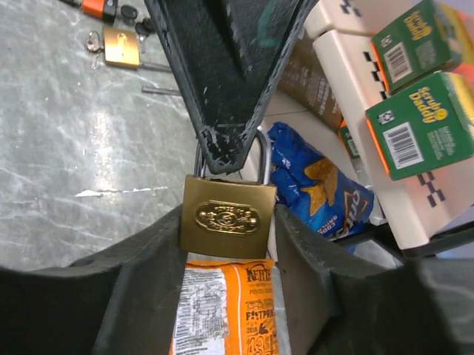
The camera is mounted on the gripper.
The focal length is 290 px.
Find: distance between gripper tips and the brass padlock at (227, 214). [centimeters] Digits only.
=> 3
